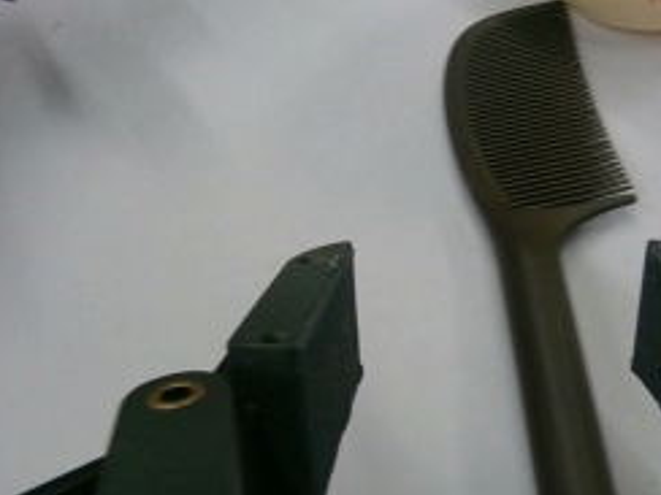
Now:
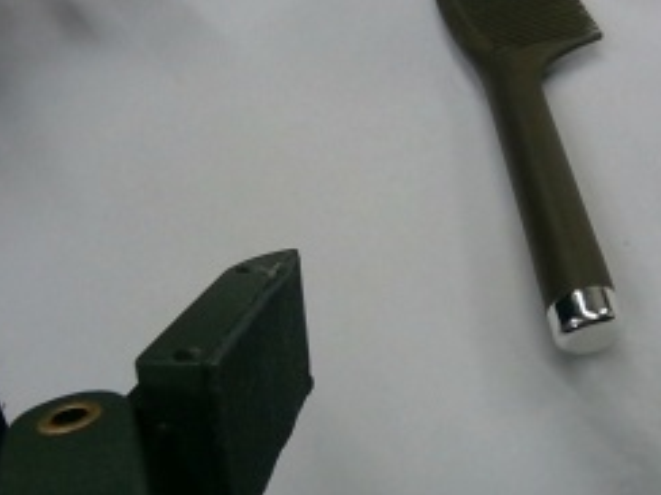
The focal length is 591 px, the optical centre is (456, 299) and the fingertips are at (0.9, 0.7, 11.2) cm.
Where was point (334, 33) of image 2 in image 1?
[332, 146]
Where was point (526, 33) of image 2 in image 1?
[547, 187]
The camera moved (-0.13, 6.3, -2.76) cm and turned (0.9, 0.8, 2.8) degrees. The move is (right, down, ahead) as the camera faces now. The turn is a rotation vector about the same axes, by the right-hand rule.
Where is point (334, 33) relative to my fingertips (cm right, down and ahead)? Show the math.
Same point in image 1: (332, 146)
Lens distortion: small
Corrected for the turn = (332, 146) rotated by (-0.9, -0.8, -2.8) degrees = (317, 162)
Parallax in y = 162 - 33 = 129 px
Pixels from centre = 162 - 299 = -137 px
Depth = (focal length * move down - pixels from centre * move ahead) / parallax = (591 * 6.3 - (-137) * (-2.76)) / 129 = (3723.3 - 378.12) / 129 = 3345.18 / 129 = 25.9 cm
Right of the camera ~ -5.4 cm
Down from the camera ~ -11.8 cm
From the fingertips = (right, down, depth) - fingertips = (-5.4, -11.8, 25.9) - (0.9, 0.7, 11.2) = (-6.3, -12.5, 14.7) cm
If I closed now, would that point be between the fingertips? no
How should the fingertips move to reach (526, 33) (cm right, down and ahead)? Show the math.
Same point in image 1: (547, 187)
Lens distortion: small
Corrected for the turn = (547, 187) rotated by (-0.9, -0.8, -2.8) degrees = (533, 193)
Parallax in y = 193 - 33 = 160 px
Pixels from centre = 193 - 299 = -106 px
Depth = (focal length * move down - pixels from centre * move ahead) / parallax = (591 * 6.3 - (-106) * (-2.76)) / 160 = (3723.3 - 292.56) / 160 = 3430.74 / 160 = 21.4 cm
Right of the camera = (x - centre x) * depth / focal length = (526 - 456) * 21.4 / 591 = 2.5 cm
Down from the camera = (y - centre y) * depth / focal length = (33 - 299) * 21.4 / 591 = -9.6 cm
From the fingertips = (right, down, depth) - fingertips = (2.5, -9.6, 21.4) - (0.9, 0.7, 11.2) = (1.6, -10.3, 10.2) cm
If I closed now, would that point be between the fingertips? no
